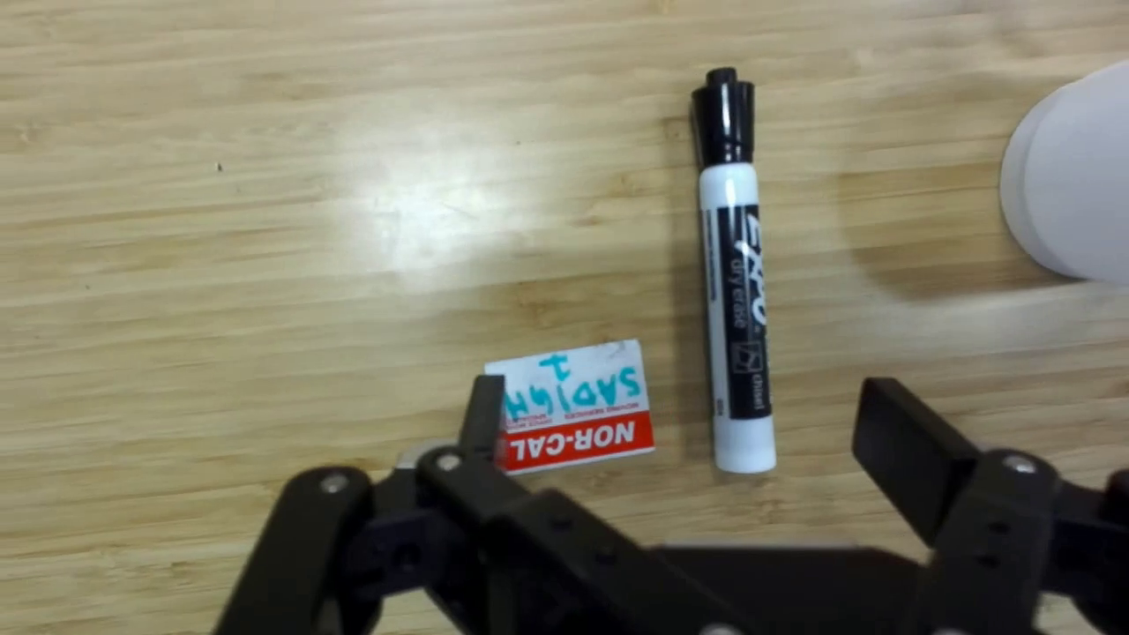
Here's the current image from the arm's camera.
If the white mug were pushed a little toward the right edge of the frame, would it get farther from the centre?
yes
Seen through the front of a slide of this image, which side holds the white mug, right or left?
right
